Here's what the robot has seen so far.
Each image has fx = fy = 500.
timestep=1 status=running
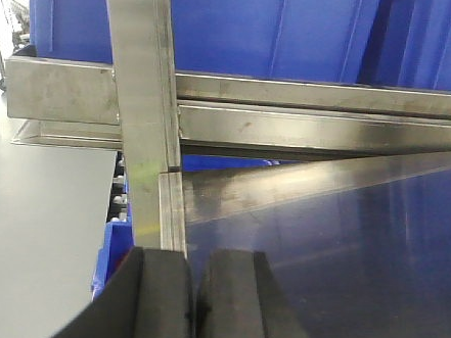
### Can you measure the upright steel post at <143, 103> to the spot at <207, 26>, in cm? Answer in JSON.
{"estimate_cm": 16.6}

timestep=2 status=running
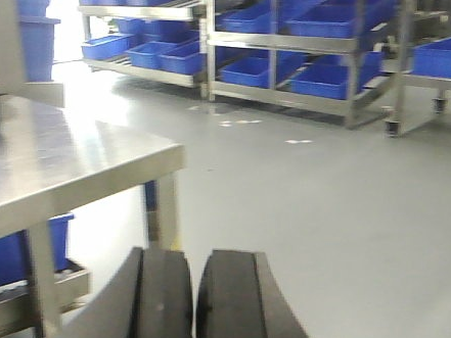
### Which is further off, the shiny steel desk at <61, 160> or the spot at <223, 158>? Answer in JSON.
{"estimate": "spot at <223, 158>"}

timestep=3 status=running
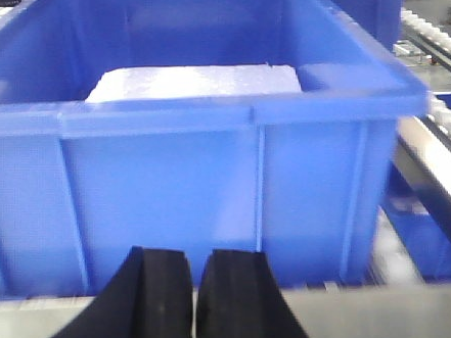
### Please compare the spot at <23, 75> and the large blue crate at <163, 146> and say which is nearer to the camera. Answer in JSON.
{"estimate": "large blue crate at <163, 146>"}

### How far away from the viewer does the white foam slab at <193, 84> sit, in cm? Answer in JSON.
{"estimate_cm": 60.2}

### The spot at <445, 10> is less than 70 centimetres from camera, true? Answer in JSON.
{"estimate": false}

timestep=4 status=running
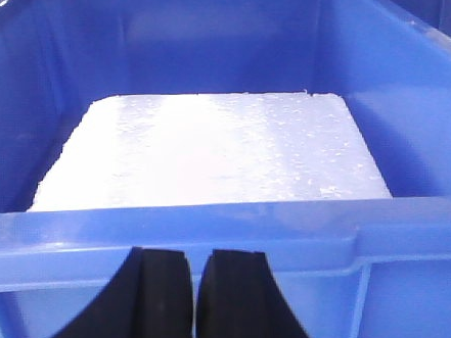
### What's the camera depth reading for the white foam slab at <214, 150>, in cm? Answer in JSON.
{"estimate_cm": 40.0}

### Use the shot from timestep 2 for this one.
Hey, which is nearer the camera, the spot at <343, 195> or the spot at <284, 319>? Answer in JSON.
{"estimate": "spot at <284, 319>"}

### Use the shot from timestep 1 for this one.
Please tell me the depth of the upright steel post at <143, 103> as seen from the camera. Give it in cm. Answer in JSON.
{"estimate_cm": 51.7}

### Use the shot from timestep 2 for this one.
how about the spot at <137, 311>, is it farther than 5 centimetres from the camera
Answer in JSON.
{"estimate": true}

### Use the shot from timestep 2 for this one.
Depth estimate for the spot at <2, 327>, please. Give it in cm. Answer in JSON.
{"estimate_cm": 112.0}

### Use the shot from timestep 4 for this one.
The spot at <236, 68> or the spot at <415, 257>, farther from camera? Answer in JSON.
{"estimate": "spot at <236, 68>"}

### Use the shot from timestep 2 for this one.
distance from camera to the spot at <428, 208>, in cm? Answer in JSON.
{"estimate_cm": 216.4}

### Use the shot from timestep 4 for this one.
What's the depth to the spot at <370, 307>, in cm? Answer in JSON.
{"estimate_cm": 20.1}

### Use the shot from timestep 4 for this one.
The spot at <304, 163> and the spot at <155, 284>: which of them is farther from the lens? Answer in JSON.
{"estimate": "spot at <304, 163>"}

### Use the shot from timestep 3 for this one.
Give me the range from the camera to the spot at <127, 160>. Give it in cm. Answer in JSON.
{"estimate_cm": 35.5}

